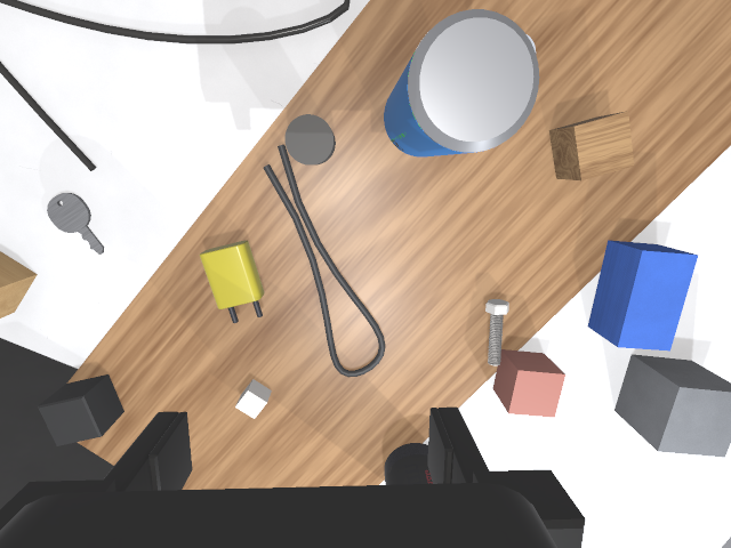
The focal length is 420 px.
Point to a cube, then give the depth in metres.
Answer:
[528,383], 0.310 metres

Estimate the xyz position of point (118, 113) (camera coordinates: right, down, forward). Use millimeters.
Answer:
(-169, -109, 287)

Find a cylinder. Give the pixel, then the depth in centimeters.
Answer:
(310, 139), 26.3 centimeters

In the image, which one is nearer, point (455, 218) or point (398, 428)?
point (455, 218)

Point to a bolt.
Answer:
[496, 328]

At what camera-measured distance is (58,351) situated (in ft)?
1.080

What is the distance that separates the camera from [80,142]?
11.45 inches

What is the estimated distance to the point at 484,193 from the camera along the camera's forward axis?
0.309 metres

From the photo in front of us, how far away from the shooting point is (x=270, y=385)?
0.343m

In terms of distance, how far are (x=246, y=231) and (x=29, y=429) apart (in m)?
0.624

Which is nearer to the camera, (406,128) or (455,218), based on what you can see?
(406,128)

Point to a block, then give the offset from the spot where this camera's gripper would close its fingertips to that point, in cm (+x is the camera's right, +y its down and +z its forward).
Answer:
(254, 399), offset (-7.1, 5.1, 20.9)

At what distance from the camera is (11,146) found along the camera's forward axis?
29.0cm

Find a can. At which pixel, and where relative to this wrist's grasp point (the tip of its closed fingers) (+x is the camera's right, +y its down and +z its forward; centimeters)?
[464, 87], offset (5.4, -11.8, 4.9)

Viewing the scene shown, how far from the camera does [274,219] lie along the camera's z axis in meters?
0.309

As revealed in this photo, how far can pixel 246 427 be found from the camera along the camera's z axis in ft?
1.154

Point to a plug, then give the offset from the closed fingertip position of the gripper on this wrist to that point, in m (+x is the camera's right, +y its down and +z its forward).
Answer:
[233,276], offset (-0.078, -0.043, 0.182)

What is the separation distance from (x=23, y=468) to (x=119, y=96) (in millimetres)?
602

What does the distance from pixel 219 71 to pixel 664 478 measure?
19.59 inches

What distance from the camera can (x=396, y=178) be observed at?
11.97 inches

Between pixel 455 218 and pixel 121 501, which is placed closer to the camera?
pixel 121 501

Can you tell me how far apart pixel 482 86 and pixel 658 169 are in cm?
22.2

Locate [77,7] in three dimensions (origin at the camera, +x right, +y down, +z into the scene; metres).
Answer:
(-0.185, -0.171, 0.270)
